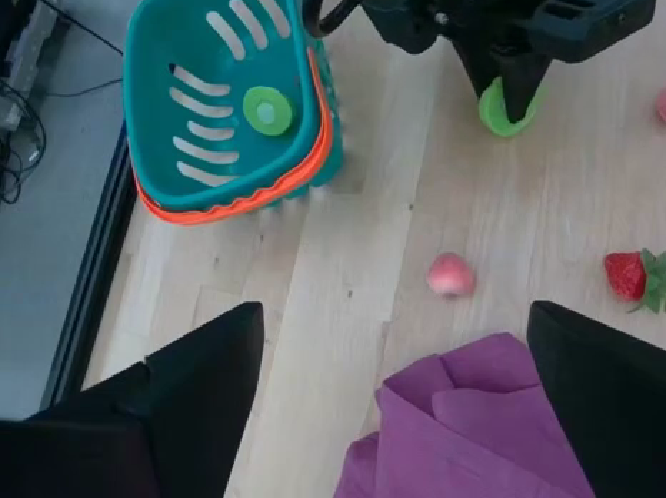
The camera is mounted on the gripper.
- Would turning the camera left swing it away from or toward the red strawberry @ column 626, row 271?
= away from
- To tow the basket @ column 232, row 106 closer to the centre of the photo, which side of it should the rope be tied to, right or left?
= right
